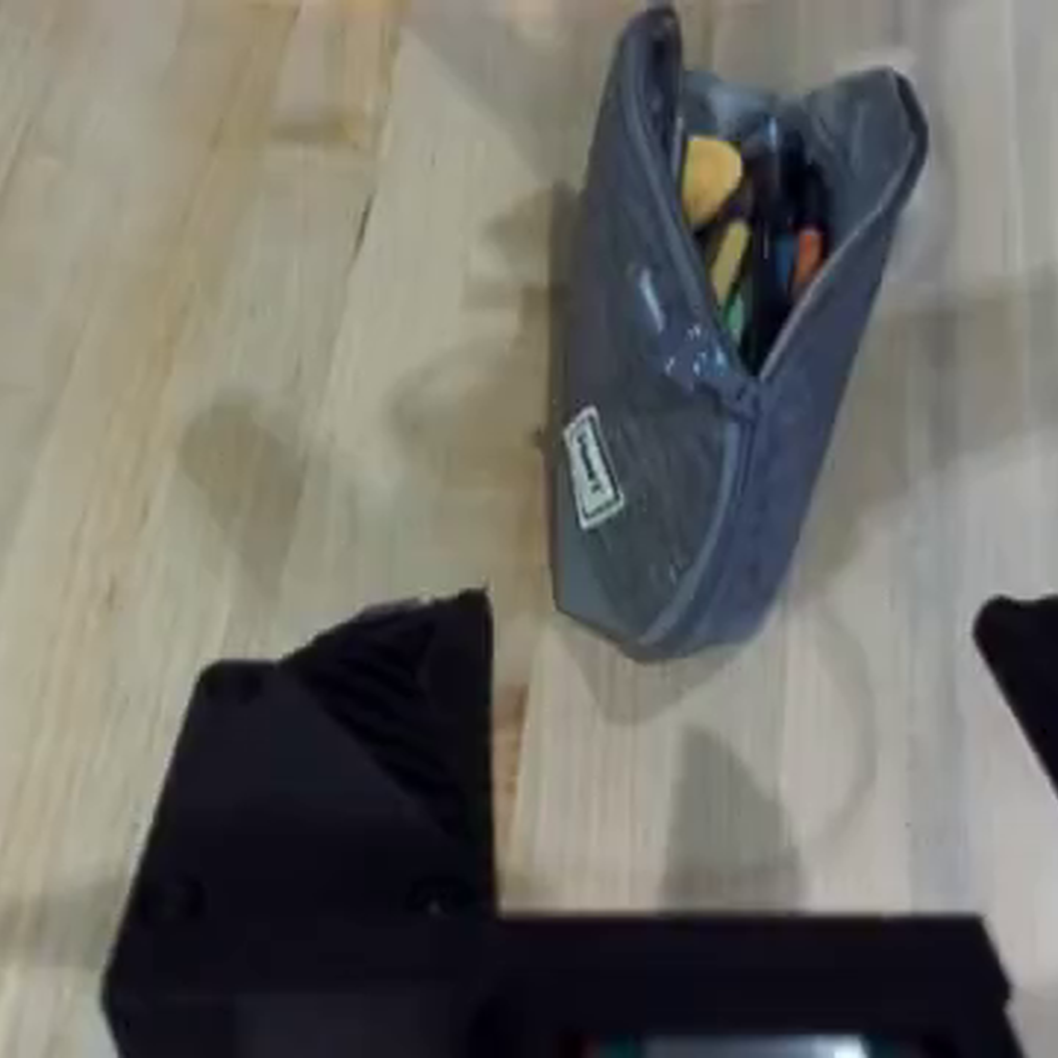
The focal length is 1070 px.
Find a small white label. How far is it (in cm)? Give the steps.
Pixel: (595, 480)
Opposite edges: (573, 420), (604, 518)
Apparent size = √((604 − 573)² + (518 − 420)²) = 103 px
Physical size ≈ 3.6 cm
Distance = focal length × physical size ÷ apparent size = 1070 × 3.6 ÷ 103 = 37.4 cm
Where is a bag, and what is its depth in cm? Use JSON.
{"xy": [686, 456], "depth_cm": 32.4}
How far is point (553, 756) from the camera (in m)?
0.363
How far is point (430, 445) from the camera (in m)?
0.398
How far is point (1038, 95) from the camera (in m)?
0.501
